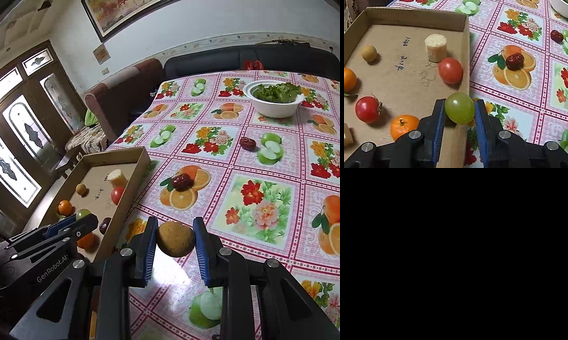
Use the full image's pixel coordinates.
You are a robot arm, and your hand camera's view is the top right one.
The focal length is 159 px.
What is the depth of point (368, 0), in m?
1.127
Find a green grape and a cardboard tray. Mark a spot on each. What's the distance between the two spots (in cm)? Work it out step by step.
Green grape: pixel (459, 108), depth ≈ 11.5 cm
Cardboard tray: pixel (405, 17), depth ≈ 27.5 cm
Offset across the image ≈ 15.4 cm
Depth offset = 27.5 - 11.5 = 16.0 cm
Straight-line distance = √(offset across the image² + depth offset²) = √(15.4² + 16.0²) = 22.2 cm
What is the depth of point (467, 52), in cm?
21.5
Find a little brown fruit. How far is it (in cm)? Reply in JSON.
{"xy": [368, 53], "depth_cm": 21.4}
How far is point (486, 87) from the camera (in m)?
0.222
